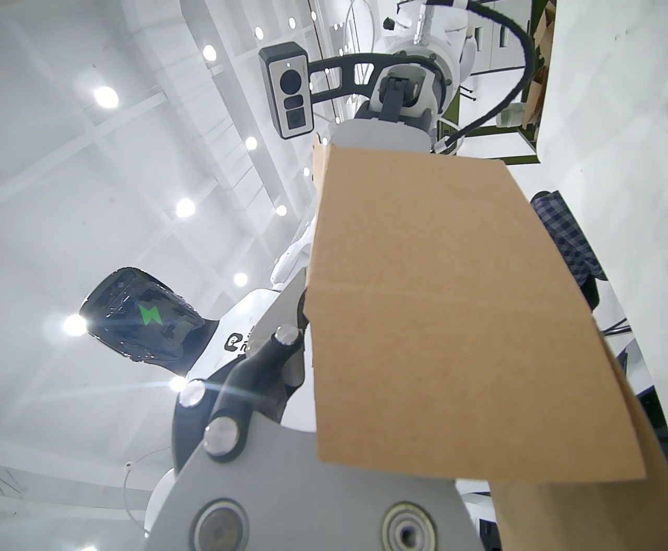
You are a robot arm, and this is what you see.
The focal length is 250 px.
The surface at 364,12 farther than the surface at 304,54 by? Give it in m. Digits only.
4.29
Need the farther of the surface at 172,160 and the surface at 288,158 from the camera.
surface at 288,158
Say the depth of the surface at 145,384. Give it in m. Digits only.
3.07
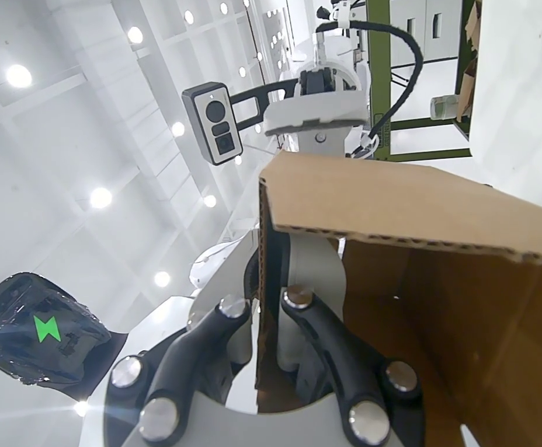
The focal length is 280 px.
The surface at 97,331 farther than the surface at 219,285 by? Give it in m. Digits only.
0.41
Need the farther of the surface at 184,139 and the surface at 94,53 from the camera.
surface at 184,139
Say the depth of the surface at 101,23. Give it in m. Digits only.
3.47
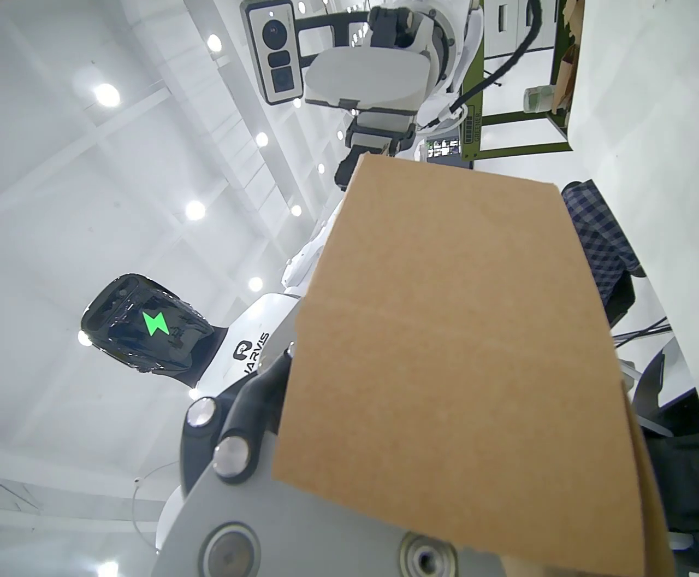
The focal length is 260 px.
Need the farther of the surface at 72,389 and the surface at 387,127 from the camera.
surface at 72,389
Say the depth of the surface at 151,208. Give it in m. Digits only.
3.10
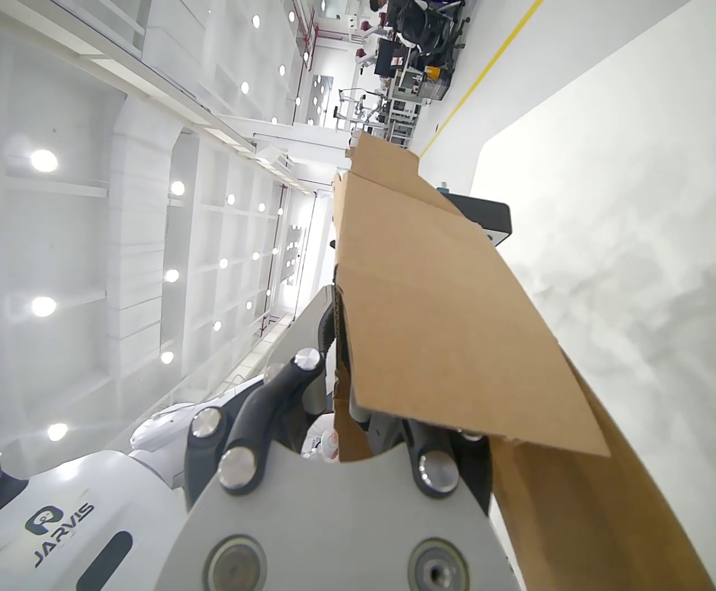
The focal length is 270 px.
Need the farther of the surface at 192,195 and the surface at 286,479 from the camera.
surface at 192,195
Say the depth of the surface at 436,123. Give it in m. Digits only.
3.30
